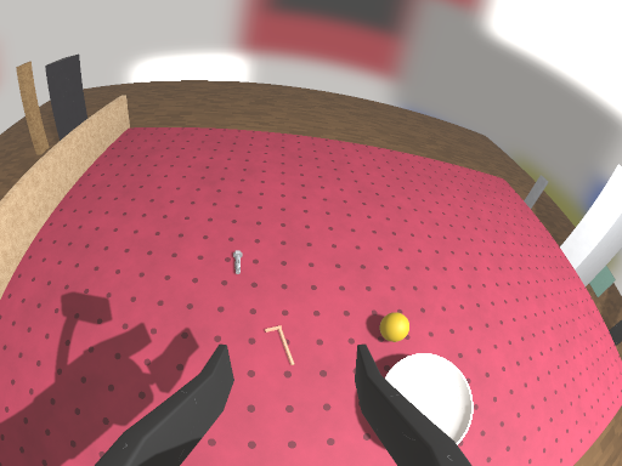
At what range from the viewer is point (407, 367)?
0.31m

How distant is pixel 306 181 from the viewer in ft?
2.01

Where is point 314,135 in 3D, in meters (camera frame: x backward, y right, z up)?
(-2.632, 0.031, 0.999)

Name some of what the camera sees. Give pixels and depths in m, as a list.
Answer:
- bolt (237, 257): 0.407 m
- ball (394, 327): 0.334 m
- hex key (283, 340): 0.330 m
- bowl (435, 391): 0.302 m

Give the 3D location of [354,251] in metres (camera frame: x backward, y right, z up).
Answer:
(-0.477, 0.077, -0.034)

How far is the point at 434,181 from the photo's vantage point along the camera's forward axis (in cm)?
75.4

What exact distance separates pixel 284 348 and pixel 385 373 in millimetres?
140

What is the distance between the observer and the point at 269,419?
0.840 feet

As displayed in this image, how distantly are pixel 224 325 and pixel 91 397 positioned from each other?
0.21 metres

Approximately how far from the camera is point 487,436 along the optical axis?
0.825ft

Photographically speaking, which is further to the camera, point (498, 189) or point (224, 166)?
point (498, 189)

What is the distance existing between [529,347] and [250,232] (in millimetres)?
583

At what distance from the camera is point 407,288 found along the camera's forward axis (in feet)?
1.43

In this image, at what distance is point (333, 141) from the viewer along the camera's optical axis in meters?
0.81

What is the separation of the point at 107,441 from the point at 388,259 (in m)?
0.52

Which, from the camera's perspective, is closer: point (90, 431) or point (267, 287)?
point (90, 431)

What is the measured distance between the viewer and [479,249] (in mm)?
556
